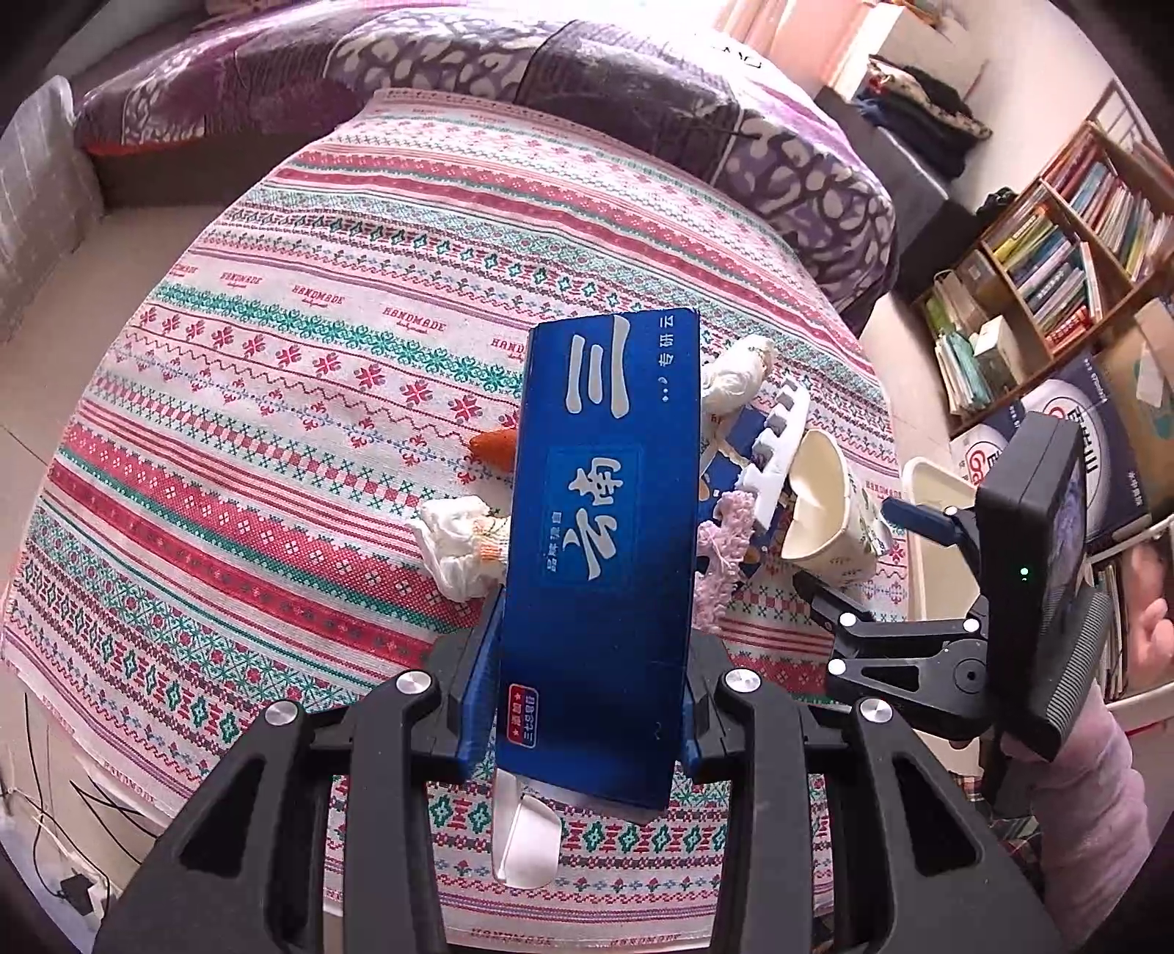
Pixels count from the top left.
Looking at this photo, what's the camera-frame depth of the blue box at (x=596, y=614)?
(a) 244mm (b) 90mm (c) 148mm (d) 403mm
b
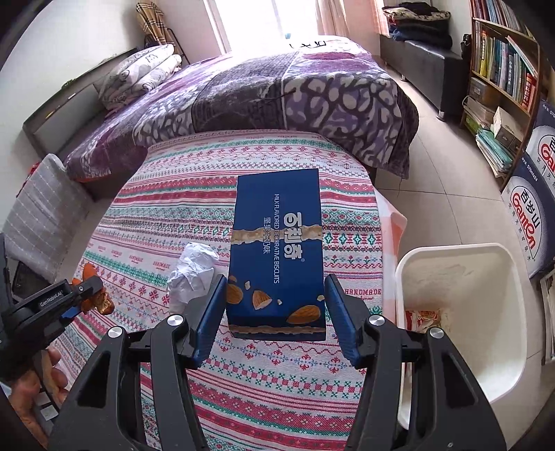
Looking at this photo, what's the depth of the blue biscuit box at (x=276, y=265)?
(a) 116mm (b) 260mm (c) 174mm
a
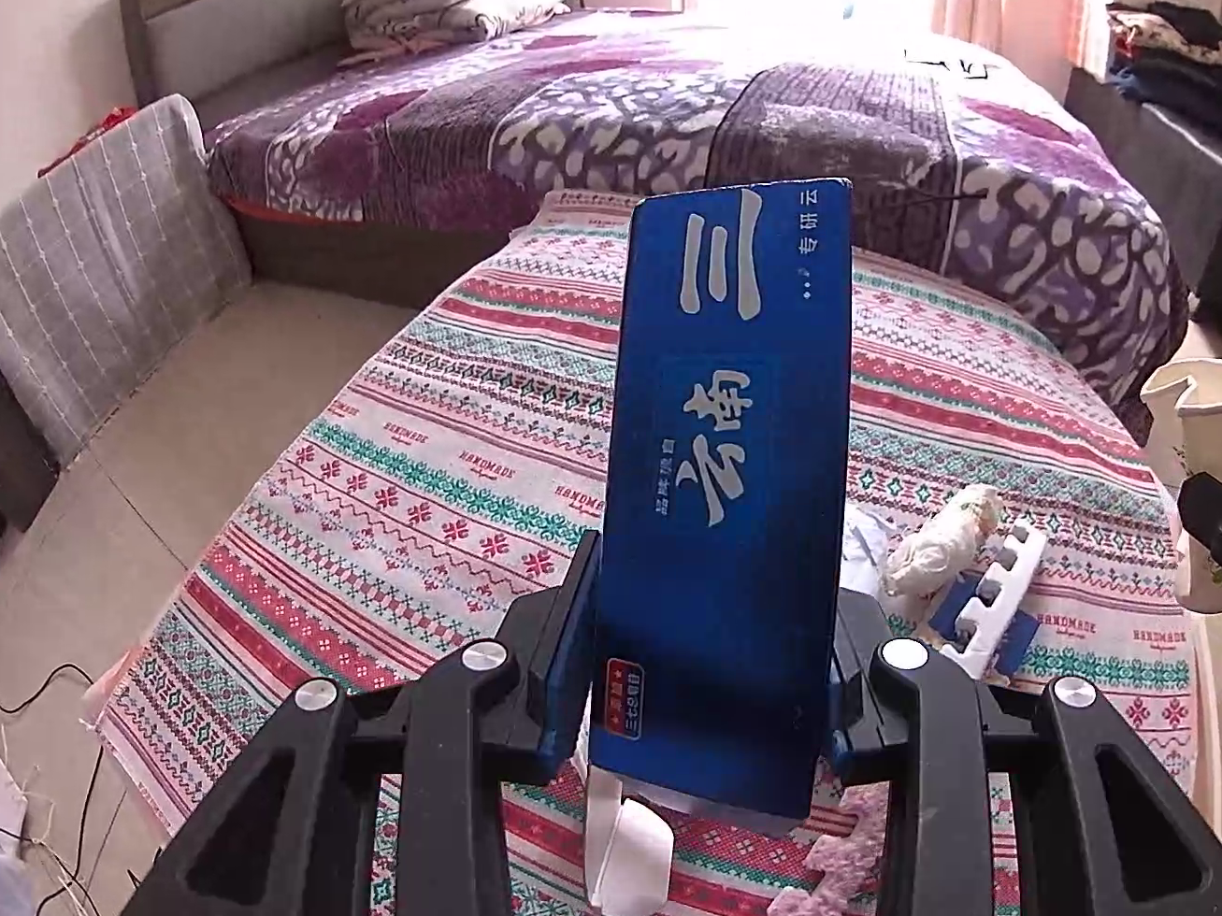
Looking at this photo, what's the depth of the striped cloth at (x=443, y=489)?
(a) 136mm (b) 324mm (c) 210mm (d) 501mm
b
